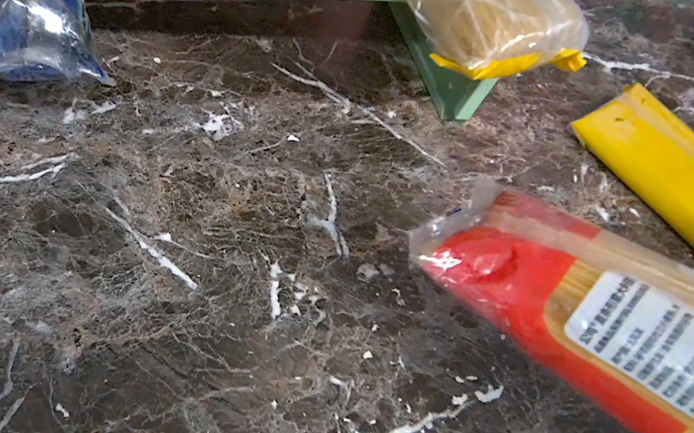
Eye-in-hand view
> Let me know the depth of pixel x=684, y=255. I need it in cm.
about 51.0 centimetres
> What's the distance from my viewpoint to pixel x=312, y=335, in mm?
about 350 millimetres
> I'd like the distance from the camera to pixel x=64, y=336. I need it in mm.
about 287 millimetres
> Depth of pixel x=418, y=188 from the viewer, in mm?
about 457 millimetres
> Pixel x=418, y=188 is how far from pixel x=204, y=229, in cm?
about 17.9 centimetres
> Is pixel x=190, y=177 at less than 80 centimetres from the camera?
yes
